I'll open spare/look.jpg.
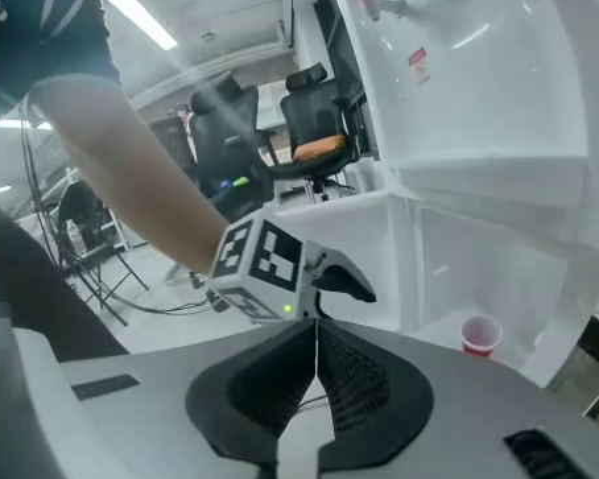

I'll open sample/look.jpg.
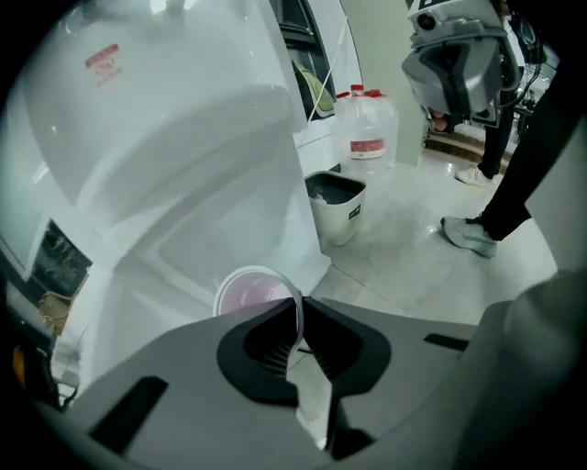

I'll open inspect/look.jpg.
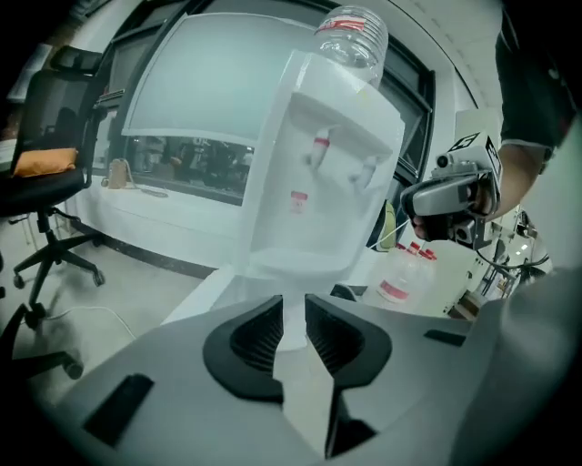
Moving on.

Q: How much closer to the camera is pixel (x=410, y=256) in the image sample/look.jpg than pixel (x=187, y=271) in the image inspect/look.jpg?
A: 10.9 inches
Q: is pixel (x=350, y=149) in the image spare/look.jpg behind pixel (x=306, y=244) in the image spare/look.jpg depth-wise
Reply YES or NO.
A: YES
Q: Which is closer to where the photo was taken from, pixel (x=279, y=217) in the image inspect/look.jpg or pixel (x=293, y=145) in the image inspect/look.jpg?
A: pixel (x=293, y=145) in the image inspect/look.jpg
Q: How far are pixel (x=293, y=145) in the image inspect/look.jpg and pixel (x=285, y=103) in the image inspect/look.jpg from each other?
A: about 2.6 inches
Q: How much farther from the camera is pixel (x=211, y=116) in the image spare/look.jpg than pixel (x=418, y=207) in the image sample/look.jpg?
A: 19.5 inches
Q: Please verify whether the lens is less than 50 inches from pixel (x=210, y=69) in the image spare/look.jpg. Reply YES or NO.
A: NO
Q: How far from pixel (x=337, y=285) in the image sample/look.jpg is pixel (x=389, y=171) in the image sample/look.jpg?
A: about 32.7 inches
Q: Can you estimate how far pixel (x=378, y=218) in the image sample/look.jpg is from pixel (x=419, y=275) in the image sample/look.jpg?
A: about 10.9 inches
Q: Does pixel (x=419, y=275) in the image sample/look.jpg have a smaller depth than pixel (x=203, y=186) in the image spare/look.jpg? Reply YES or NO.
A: YES
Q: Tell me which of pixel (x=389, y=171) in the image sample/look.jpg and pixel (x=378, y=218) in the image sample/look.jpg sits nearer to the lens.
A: pixel (x=378, y=218) in the image sample/look.jpg
